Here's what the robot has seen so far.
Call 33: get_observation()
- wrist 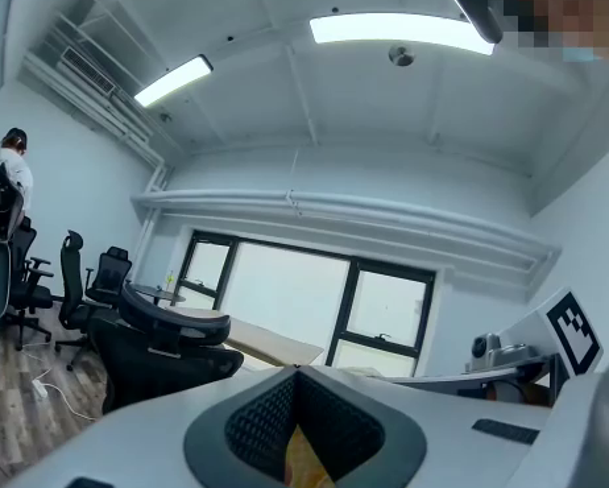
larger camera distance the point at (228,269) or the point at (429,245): point at (228,269)
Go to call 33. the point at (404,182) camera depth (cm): 221
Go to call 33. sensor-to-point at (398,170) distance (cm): 228
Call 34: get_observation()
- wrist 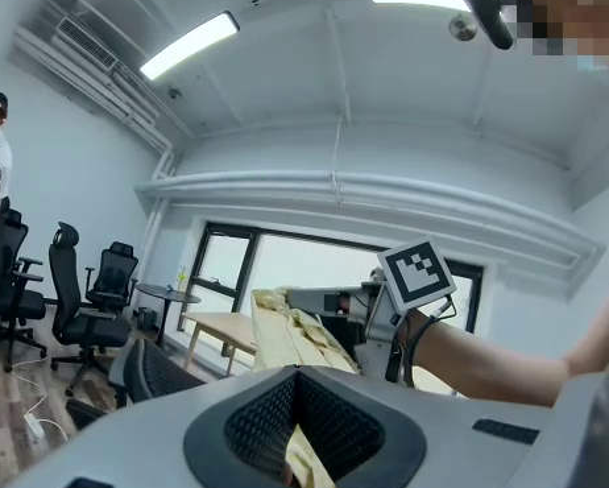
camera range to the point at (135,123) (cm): 220
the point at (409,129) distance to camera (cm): 211
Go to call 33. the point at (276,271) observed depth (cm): 271
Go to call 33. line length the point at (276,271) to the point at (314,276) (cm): 55
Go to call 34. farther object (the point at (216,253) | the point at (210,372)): point at (216,253)
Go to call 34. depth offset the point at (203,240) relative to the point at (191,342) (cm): 161
